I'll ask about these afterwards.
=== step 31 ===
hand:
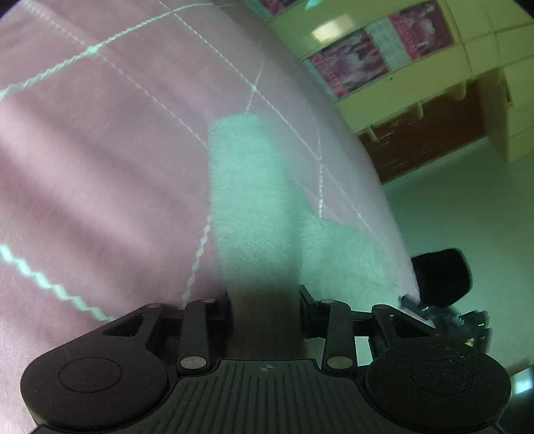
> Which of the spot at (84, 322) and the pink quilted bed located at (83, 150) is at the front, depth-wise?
The spot at (84, 322).
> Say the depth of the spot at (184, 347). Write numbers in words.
Seven centimetres.
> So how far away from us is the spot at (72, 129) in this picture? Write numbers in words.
Ten centimetres.
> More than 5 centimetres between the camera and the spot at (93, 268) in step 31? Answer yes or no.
Yes.
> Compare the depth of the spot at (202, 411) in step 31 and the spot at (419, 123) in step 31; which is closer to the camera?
The spot at (202, 411) in step 31.
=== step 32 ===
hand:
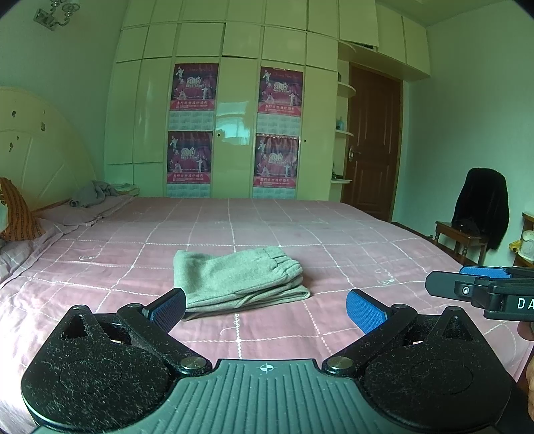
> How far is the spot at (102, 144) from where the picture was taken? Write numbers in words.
One hundred eighty-two centimetres.
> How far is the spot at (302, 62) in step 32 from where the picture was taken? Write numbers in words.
One hundred ninety-nine centimetres.
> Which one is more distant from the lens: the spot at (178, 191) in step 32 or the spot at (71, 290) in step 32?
The spot at (178, 191) in step 32.
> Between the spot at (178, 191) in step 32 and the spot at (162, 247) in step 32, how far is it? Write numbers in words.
One hundred fifty centimetres.
